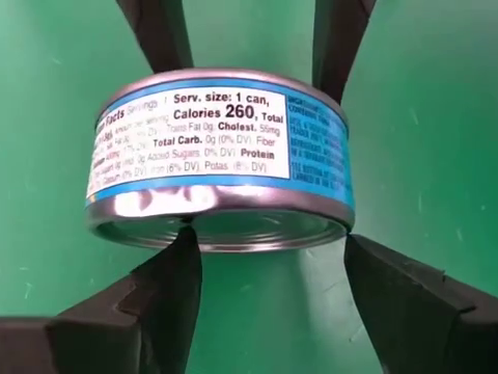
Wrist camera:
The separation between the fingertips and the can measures 2 inches.
